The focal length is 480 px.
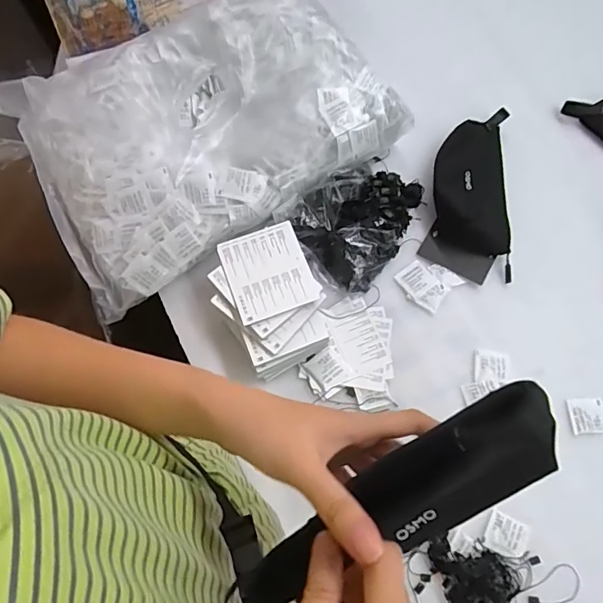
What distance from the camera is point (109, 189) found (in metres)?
0.57

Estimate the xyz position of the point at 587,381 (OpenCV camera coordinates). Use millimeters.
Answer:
(338, 95, 563)

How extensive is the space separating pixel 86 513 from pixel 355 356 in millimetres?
392

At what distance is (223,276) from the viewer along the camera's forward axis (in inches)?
21.59

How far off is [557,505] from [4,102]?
84.9 cm

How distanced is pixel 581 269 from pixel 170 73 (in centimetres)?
60.3

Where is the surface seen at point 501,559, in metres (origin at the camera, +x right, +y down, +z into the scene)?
(0.208, 0.268, 0.495)

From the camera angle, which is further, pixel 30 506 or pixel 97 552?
pixel 97 552

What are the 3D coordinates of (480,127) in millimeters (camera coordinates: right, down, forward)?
(248, -241, 658)

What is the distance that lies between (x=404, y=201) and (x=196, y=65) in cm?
33.3

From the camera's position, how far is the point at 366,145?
0.62 meters

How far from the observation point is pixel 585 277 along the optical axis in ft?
2.00

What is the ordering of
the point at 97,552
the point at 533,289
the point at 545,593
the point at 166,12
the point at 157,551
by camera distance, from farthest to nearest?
the point at 166,12 → the point at 533,289 → the point at 545,593 → the point at 157,551 → the point at 97,552

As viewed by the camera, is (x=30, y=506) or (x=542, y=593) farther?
(x=542, y=593)

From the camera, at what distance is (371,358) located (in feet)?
1.85

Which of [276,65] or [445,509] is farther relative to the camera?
[276,65]

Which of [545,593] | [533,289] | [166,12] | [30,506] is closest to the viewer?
[30,506]

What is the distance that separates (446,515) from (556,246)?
0.48 meters

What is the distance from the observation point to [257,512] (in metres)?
0.38

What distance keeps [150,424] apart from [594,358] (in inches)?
20.59

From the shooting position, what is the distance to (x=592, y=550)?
0.50m

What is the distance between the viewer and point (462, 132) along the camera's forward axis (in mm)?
650

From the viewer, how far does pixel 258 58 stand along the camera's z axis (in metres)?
0.65
